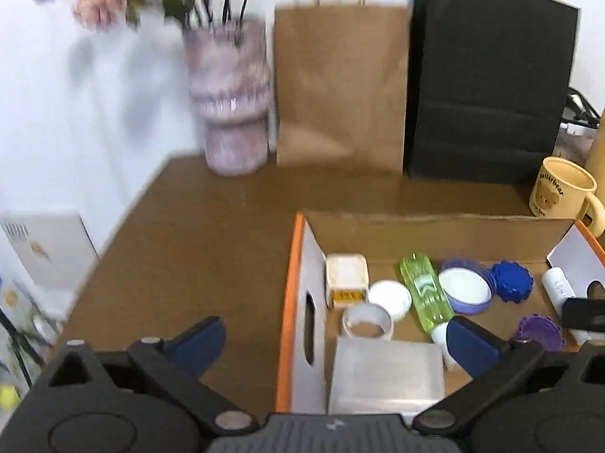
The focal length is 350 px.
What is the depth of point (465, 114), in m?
0.48
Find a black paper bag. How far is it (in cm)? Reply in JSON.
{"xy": [490, 82], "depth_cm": 44.3}
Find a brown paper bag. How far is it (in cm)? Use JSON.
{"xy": [341, 87], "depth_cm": 49.8}
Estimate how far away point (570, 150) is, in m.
0.50
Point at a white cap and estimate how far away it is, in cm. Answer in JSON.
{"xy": [390, 298], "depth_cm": 32.6}
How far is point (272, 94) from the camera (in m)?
0.52
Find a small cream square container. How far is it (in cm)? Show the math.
Location: (347, 279)
Edge pixels: (347, 254), (347, 307)
Size in the image = 307 - 254 = 53 px
True size ~ 5.3 cm
Depth = focal length * true size / size in the image = 350 * 5.3 / 53 = 35.0 cm
